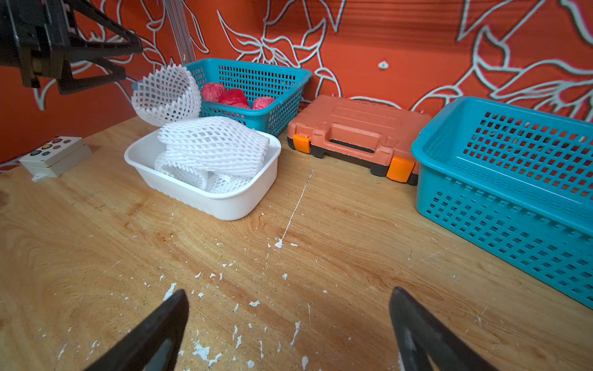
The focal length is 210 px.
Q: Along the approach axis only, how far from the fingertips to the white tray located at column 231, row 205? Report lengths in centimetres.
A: 18.0 cm.
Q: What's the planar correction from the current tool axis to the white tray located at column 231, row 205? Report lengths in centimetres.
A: Left by 8.3 cm, down by 6.9 cm.
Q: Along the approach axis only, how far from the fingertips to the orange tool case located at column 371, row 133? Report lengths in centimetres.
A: 32.9 cm.
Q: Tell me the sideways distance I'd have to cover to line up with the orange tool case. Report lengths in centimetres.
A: Right by 15.2 cm.
